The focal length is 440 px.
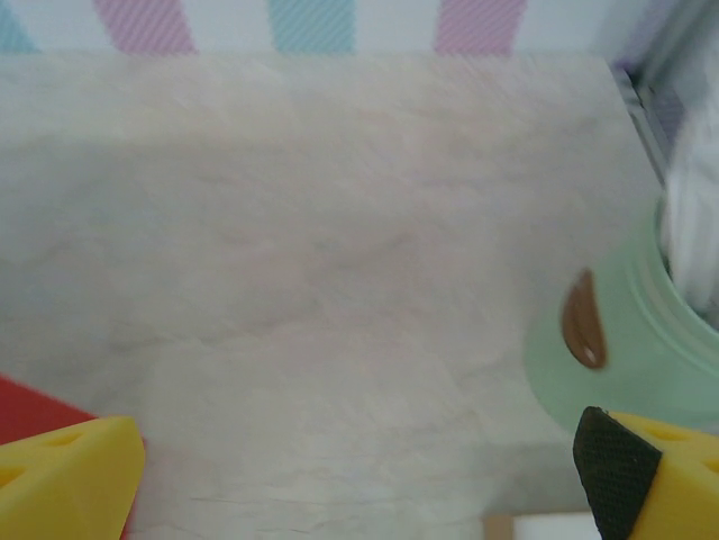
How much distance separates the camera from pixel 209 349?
32.4 centimetres

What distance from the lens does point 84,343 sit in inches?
12.77

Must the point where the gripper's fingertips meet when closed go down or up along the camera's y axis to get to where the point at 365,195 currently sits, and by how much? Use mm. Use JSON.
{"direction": "up", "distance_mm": 103}

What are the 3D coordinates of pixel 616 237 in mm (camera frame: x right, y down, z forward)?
(224, -29, 375)

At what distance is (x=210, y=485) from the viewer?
0.919ft

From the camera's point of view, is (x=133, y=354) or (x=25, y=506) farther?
(x=133, y=354)

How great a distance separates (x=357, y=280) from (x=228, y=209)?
0.432 ft

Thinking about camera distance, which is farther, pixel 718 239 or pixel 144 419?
pixel 144 419

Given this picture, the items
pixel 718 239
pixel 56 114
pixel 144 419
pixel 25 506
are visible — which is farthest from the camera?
pixel 56 114

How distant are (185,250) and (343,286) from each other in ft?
0.442

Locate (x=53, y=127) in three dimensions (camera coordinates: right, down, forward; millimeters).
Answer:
(-296, -142, 431)

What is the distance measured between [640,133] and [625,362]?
13.28 inches

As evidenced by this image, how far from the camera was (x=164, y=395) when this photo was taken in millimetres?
307

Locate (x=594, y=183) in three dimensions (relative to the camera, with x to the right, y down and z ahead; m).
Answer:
(0.222, -0.081, 0.405)

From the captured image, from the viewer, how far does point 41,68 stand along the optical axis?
47.3 centimetres

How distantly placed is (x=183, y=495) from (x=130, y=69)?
43.2 centimetres

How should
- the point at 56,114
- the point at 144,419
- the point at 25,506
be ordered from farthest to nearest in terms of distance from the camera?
the point at 56,114
the point at 144,419
the point at 25,506

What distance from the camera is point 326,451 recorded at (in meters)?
0.291

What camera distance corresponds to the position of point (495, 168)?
16.19 inches

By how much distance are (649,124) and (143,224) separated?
0.516m

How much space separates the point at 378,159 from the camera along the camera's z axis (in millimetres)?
415

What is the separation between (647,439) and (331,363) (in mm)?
256

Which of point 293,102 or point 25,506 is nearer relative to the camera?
point 25,506

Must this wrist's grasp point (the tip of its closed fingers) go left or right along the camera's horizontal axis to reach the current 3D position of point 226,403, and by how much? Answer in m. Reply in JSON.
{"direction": "left", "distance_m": 0.090}

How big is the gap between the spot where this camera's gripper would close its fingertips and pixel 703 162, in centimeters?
13.3

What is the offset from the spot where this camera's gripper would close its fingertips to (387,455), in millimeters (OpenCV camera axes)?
(20, 86, 198)

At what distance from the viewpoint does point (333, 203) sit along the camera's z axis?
38.9cm
